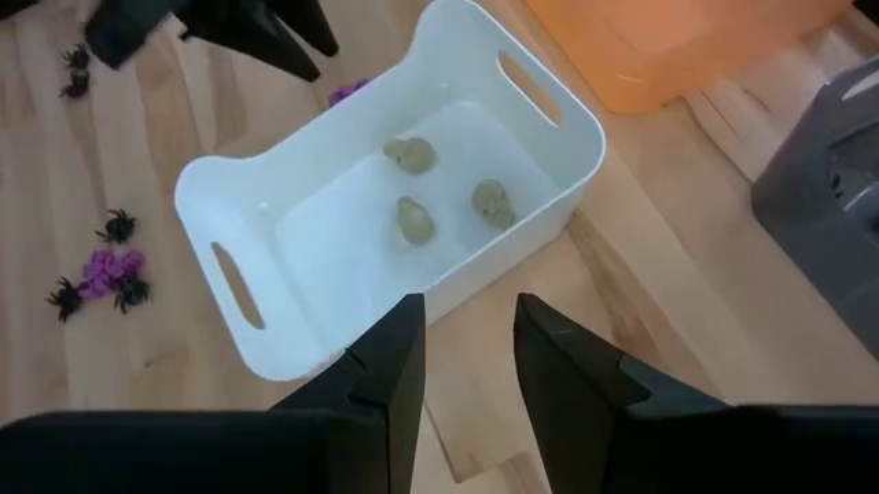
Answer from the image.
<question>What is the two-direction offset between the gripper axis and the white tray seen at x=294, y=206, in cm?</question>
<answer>10.9 centimetres left; 2.9 centimetres down</answer>
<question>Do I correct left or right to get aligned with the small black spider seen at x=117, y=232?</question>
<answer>left</answer>
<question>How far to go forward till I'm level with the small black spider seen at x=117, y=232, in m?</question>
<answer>0.217 metres</answer>
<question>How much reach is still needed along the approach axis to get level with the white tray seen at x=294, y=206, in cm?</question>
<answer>20.1 centimetres</answer>
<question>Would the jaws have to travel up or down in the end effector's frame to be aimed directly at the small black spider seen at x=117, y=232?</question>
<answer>down</answer>
